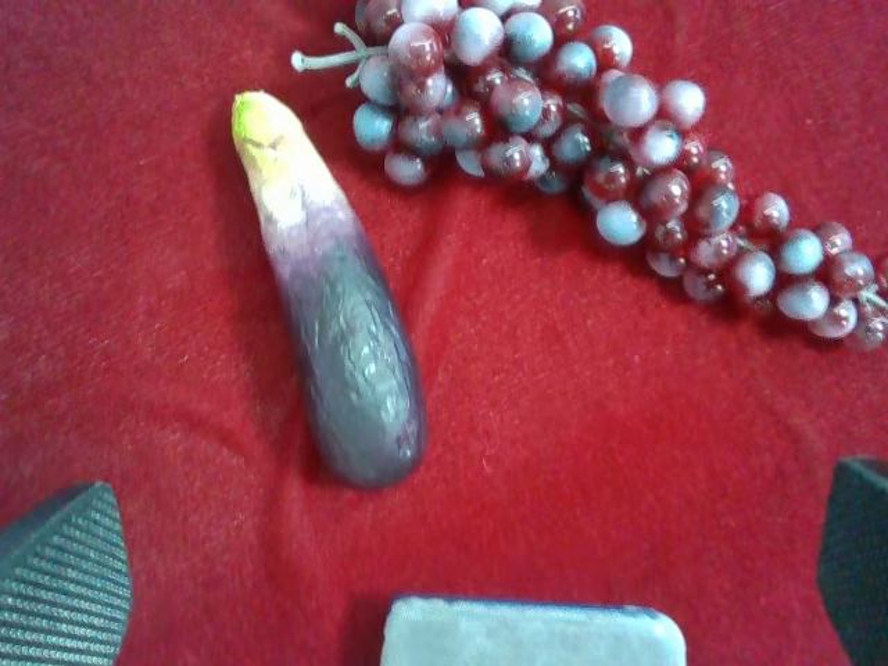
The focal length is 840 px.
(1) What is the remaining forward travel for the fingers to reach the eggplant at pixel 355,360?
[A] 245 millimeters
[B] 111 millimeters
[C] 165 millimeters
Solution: C
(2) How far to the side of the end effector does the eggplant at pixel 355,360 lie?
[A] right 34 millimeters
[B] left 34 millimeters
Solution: B
